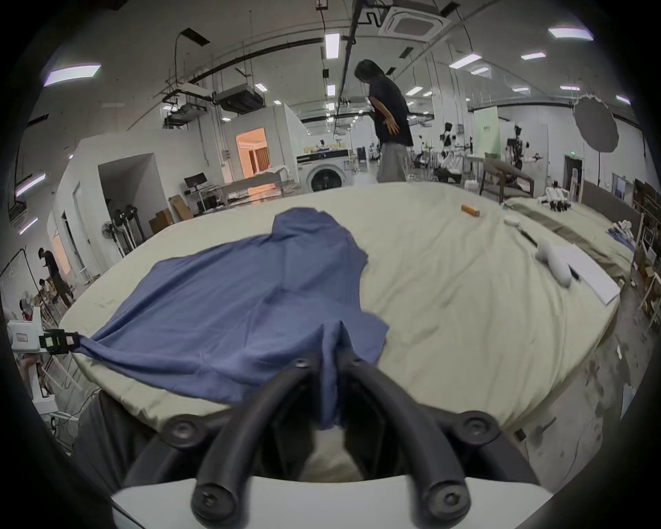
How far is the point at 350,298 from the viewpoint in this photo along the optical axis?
0.278m

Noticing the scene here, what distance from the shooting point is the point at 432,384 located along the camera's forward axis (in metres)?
0.148

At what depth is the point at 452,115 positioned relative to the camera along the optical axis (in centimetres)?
452.3

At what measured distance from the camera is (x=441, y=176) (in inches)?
155.18

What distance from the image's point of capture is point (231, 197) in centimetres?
607.4

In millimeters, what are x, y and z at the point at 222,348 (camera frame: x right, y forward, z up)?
(-138, 211, -106)

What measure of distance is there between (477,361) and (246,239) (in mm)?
547

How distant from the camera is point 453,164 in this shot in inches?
153.38

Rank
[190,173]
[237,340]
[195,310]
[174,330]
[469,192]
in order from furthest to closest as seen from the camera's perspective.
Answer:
[190,173]
[469,192]
[195,310]
[174,330]
[237,340]

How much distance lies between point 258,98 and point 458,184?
21.536 feet

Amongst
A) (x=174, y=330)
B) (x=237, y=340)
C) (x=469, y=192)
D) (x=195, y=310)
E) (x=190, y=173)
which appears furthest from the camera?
(x=190, y=173)

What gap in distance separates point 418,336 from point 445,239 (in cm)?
27.5

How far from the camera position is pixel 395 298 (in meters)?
0.263

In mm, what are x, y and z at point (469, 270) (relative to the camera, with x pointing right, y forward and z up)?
(236, 279, -10)

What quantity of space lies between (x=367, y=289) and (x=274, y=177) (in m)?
2.074

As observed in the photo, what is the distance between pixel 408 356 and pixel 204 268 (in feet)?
1.558

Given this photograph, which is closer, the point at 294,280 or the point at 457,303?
the point at 457,303

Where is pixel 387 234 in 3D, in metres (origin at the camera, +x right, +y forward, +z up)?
(0.133, 0.443, 0.071)

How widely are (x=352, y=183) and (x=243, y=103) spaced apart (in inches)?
215.53

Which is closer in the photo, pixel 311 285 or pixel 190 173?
pixel 311 285

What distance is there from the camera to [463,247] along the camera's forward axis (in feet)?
1.135

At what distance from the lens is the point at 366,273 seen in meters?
0.324

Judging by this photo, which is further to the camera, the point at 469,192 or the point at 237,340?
the point at 469,192
